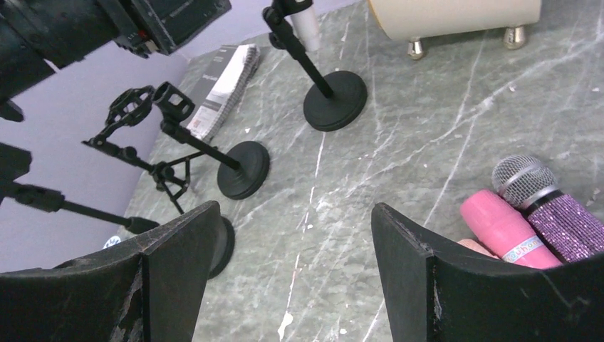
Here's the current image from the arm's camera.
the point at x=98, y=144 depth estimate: 47.5cm.
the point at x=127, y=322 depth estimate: 7.5cm.
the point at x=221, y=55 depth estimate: 76.9cm.
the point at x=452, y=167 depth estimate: 37.6cm.
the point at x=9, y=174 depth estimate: 30.0cm.
